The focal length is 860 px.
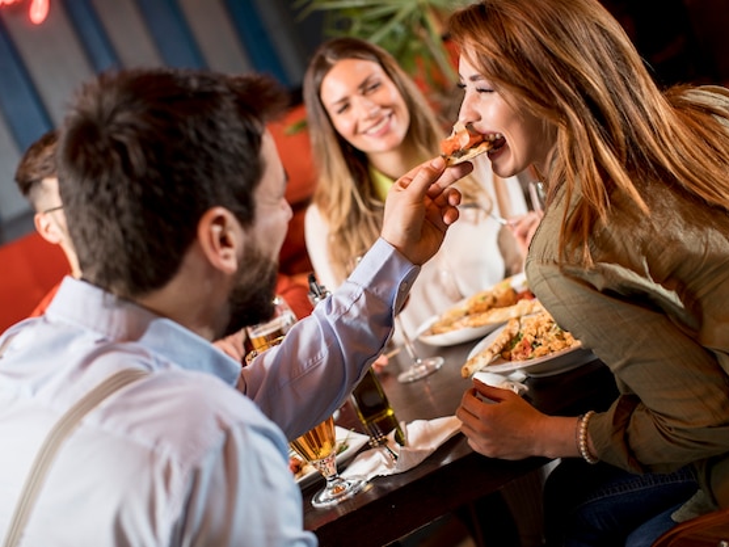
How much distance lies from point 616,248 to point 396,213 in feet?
1.57

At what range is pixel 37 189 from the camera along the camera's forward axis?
251 centimetres

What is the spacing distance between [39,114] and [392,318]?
466cm

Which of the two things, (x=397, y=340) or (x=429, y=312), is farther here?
(x=429, y=312)

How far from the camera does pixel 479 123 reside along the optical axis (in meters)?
1.71

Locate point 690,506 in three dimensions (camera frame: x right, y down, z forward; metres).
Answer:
(0.58, 0.42, 1.52)

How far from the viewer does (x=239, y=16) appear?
5.98m

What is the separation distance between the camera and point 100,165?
3.52 feet

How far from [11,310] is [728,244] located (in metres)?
4.19

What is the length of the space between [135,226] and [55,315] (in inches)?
7.3

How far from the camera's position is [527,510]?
2.83m

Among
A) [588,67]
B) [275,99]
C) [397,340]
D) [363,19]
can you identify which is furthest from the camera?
[363,19]

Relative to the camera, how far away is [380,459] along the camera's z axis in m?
1.62

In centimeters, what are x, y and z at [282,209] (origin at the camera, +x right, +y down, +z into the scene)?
(-12, -10, 130)

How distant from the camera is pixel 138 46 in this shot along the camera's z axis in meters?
5.82

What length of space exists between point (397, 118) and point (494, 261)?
0.65m

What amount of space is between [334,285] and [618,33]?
74.6 inches

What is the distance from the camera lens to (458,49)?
5.51ft

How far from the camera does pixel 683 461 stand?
1.40 m

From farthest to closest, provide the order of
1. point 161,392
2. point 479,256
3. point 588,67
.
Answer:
point 479,256 → point 588,67 → point 161,392

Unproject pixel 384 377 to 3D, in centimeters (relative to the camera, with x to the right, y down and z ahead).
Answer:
(5, 26, 215)

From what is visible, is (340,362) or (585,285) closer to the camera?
(585,285)
